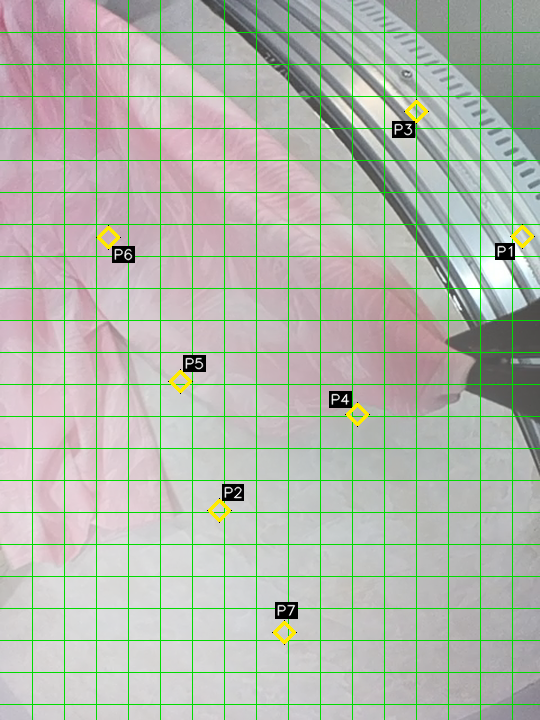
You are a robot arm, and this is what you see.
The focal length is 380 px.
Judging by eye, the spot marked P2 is twenty-seven centimetres from the camera.
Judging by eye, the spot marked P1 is twenty-three centimetres from the camera.
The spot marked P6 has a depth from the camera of twenty-seven centimetres.
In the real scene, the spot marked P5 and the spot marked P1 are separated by twenty-eight centimetres, point to point.
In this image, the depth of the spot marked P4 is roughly twenty-six centimetres.
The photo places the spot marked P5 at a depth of twenty-eight centimetres.
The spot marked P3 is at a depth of twenty-five centimetres.
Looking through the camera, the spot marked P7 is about twenty-six centimetres away.
